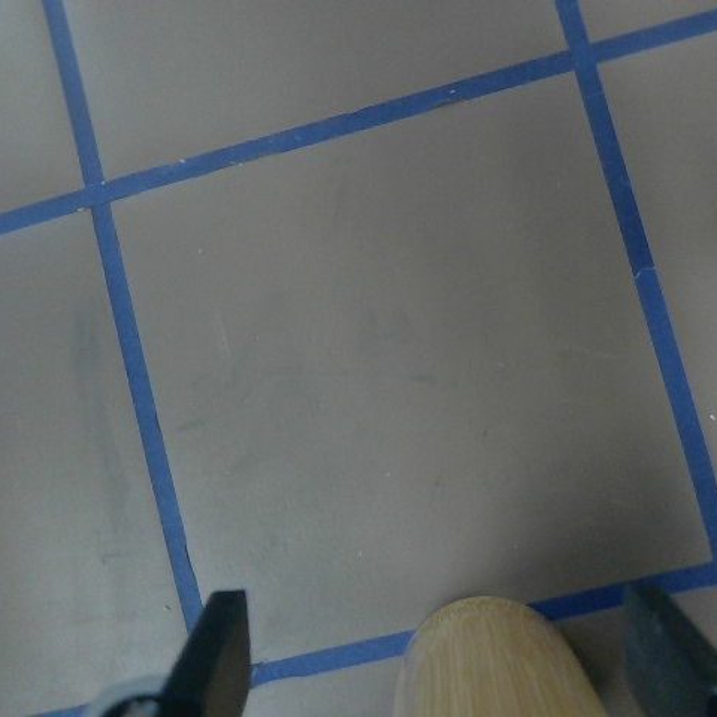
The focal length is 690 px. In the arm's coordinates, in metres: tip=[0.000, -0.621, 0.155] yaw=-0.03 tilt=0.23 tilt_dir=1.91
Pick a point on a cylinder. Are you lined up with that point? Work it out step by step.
Cylinder: at (499, 666)
Where the gripper would land: (439, 522)
Error right in the picture ≈ 0.020 m
Error up in the picture ≈ -0.040 m
Picture right, in the arm's axes = (cos(yaw), sin(yaw)) = (cos(-0.03), sin(-0.03)) = (1.000, -0.030)
Picture up, in the arm's axes = (-sin(yaw), cos(yaw)) = (0.030, 1.000)
Move = error right * picture right + error up * picture up = 0.020 * (1.000, -0.030) + (-0.040) * (0.030, 1.000) = (0.019, -0.041) m
Goal = tip + move = (0.000, -0.621) + (0.019, -0.041) = (0.019, -0.662) m
Distance to move = sqrt(0.019^2 + (-0.041)^2) = 0.045 m
Lined up (within 0.02 m)? 0.045 >= 0.02, so no
